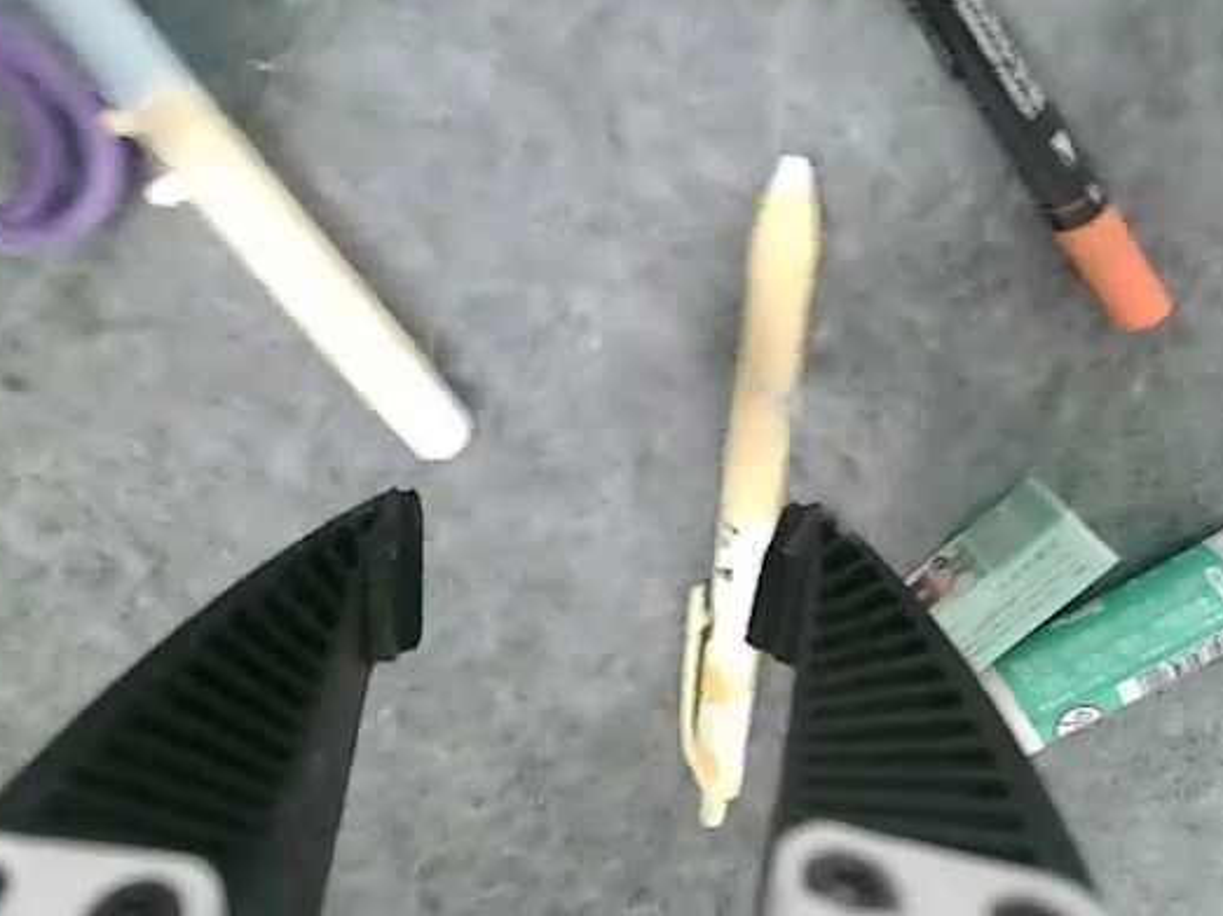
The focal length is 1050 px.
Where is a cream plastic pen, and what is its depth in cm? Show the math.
Position in the image: (753, 474)
Endpoints: (720, 485), (787, 496)
Apparent size = √((787 - 720)² + (496 - 485)²) = 68 px
True size ≈ 1.3 cm
Depth = focal length · true size / apparent size = 1050 · 1.3 / 68 = 20.1 cm
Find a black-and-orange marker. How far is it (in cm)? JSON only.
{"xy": [982, 29], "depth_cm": 18.0}
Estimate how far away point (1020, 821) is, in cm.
7.9
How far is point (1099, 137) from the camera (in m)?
0.195
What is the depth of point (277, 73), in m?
0.181
